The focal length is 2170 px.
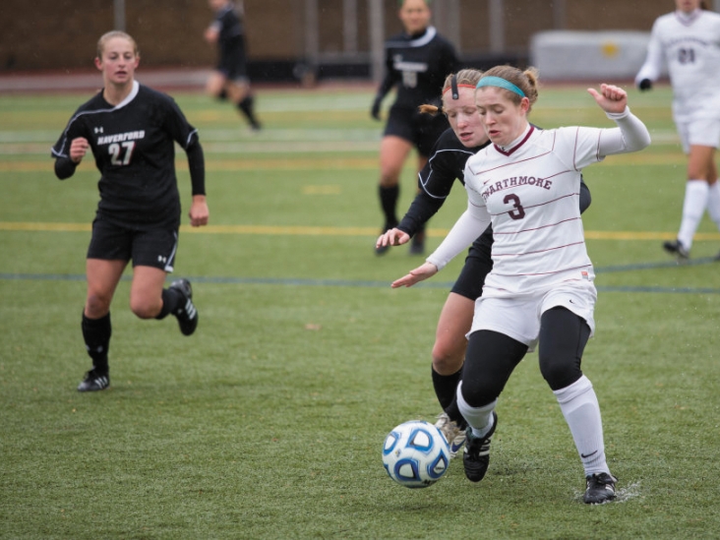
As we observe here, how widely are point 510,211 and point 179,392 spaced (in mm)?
3825

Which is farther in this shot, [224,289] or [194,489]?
[224,289]

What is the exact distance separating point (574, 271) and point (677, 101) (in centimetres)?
1058

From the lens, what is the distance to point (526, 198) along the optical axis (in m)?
8.45

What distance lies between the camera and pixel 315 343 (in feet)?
46.0

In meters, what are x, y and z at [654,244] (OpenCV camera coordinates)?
(2.74, -0.24, 20.14)

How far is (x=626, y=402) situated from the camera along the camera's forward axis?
36.5 ft

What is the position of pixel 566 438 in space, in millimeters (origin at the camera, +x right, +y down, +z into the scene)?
(961, 784, 10110)

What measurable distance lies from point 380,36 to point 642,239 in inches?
2170

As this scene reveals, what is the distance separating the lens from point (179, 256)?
20372 millimetres

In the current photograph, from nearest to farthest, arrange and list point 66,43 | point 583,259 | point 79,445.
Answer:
point 583,259
point 79,445
point 66,43

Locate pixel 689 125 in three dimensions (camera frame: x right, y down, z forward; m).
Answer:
(2.79, -1.22, 18.36)

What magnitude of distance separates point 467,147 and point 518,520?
186 cm

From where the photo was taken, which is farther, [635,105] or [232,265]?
[635,105]

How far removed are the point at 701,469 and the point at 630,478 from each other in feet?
1.18

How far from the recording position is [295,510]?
329 inches

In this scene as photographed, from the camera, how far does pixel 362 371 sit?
41.4 feet

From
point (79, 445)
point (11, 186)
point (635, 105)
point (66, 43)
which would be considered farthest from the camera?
point (66, 43)

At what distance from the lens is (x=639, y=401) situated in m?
11.2

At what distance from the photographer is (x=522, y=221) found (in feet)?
27.9

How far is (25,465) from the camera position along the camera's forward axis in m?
9.50

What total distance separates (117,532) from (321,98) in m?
55.1

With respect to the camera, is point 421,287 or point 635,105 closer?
point 421,287
